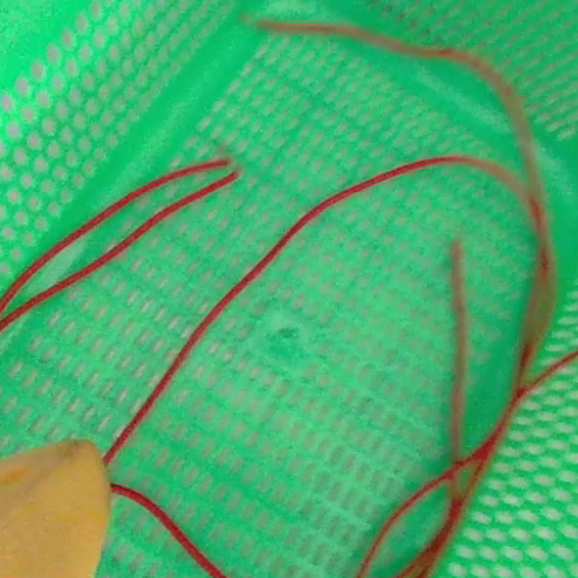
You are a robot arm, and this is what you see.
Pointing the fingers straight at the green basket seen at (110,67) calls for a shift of 98 mm left and 23 mm up.
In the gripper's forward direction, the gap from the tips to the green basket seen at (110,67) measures 172 mm.
